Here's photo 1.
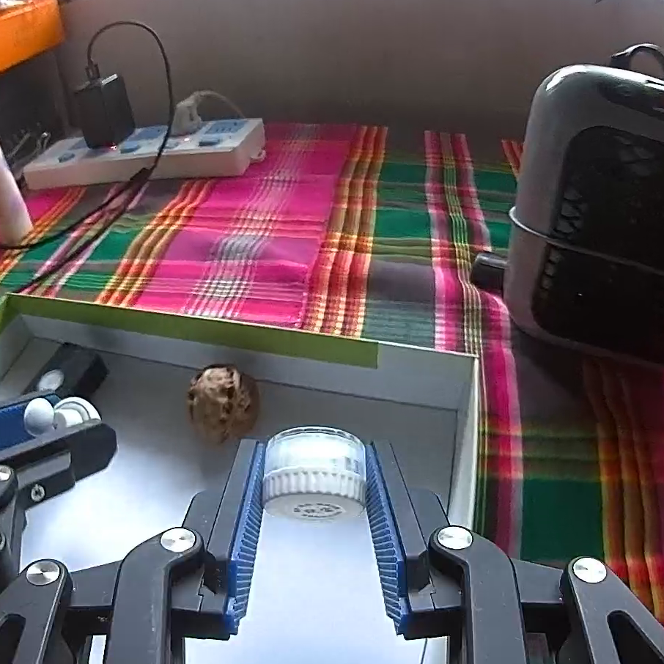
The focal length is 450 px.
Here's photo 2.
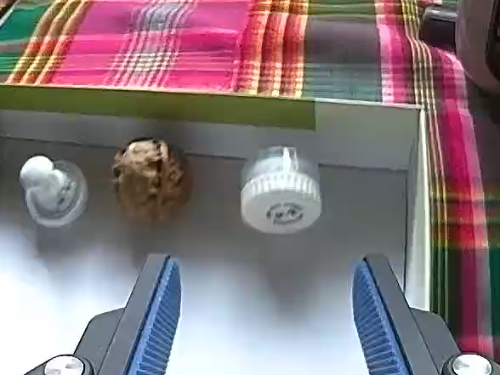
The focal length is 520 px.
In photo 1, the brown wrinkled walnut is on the left.
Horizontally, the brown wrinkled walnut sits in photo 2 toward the left.
